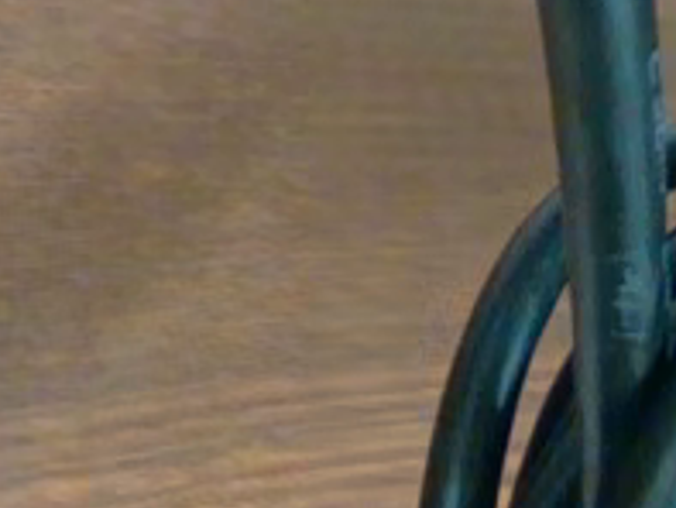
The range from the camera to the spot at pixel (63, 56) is 29.7 cm.
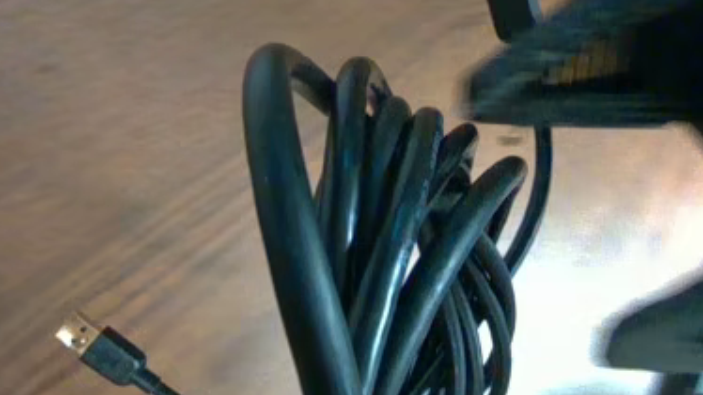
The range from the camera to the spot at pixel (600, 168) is 52.7 cm.
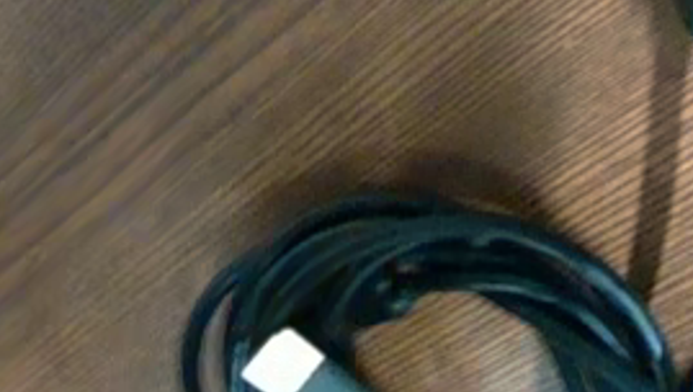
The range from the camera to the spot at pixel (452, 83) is 20.2 cm.
